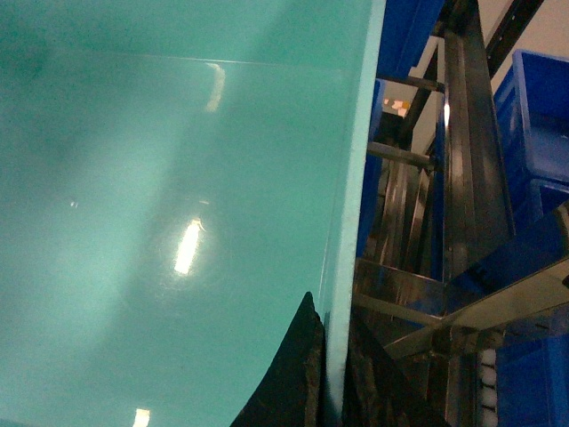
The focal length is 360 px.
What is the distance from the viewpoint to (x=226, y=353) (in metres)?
0.164

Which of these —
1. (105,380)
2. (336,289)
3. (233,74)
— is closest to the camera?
(336,289)

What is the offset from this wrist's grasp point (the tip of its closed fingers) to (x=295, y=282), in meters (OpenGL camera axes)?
(-0.007, -0.008, -0.074)

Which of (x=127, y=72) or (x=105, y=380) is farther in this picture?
(x=127, y=72)

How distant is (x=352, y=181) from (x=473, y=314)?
11.06 inches

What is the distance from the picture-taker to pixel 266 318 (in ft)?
0.556

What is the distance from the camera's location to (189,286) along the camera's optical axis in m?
0.177

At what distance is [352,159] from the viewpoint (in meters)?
0.080

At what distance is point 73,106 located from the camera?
0.222 m

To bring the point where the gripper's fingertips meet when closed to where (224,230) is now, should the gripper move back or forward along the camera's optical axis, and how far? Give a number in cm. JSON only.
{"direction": "forward", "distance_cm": 8.6}

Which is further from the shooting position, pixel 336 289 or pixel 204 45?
pixel 204 45

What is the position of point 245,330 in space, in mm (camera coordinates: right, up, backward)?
(-22, -52, -168)

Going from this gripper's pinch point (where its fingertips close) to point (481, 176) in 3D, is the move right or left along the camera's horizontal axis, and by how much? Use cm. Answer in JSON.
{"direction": "right", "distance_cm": 23.0}

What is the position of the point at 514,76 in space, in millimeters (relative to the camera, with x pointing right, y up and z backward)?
(528, 342, -840)

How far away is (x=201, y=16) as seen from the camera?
0.655 ft

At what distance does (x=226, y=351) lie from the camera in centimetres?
16.5

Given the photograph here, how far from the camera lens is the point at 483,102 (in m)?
0.524

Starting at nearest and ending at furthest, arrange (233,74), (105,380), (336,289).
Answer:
(336,289) < (105,380) < (233,74)

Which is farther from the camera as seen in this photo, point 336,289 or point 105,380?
point 105,380

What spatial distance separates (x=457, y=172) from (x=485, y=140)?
55 mm

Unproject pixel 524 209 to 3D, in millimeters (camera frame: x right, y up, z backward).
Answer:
(392, 18, -597)

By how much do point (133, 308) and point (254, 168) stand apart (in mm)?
95

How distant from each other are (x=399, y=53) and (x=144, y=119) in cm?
53.5

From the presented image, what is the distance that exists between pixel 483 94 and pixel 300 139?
46.2 cm

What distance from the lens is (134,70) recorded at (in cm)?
22.7

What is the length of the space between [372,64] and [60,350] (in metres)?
0.185

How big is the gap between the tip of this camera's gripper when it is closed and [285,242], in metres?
0.083
